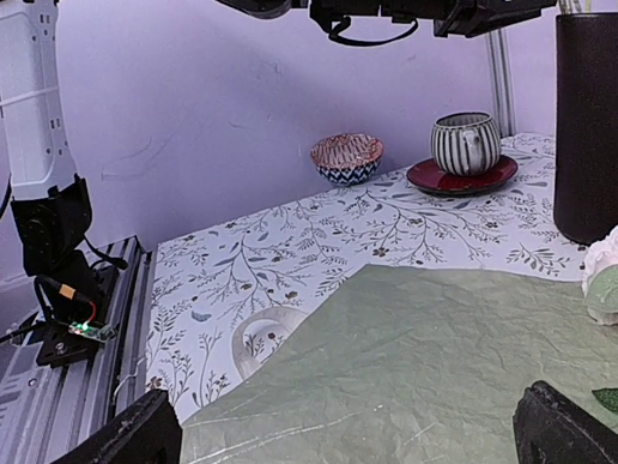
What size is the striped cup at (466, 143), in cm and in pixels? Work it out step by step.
Actual size ≈ 9.5 cm
Edge pixels: (431, 143), (500, 143)
Size in pixels = 500 − 431 = 69 px
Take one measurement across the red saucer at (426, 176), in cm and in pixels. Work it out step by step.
Actual size ≈ 14.7 cm
Edge pixels: (407, 179), (514, 174)
Size in pixels = √((514 − 407)² + (179 − 174)²) = 107 px
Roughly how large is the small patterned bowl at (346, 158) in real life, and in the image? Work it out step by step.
Actual size ≈ 10.5 cm
Edge pixels: (318, 167), (382, 149)
Size in pixels = √((382 − 318)² + (167 − 149)²) = 66 px
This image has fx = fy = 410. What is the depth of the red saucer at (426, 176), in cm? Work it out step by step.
Distance = focal length × actual size / size in pixels = 410 × 14.7 / 107 = 56.3 cm
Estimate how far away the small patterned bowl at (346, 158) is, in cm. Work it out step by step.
Distance = focal length × actual size / size in pixels = 410 × 10.5 / 66 = 65.2 cm
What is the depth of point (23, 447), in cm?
20.5
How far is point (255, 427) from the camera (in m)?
0.204
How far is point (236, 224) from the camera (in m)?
0.572
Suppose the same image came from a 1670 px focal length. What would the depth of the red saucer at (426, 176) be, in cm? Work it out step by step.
Distance = focal length × actual size / size in pixels = 1670 × 14.7 / 107 = 229.4 cm
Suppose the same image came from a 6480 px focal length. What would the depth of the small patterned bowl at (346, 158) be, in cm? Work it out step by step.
Distance = focal length × actual size / size in pixels = 6480 × 10.5 / 66 = 1030.9 cm
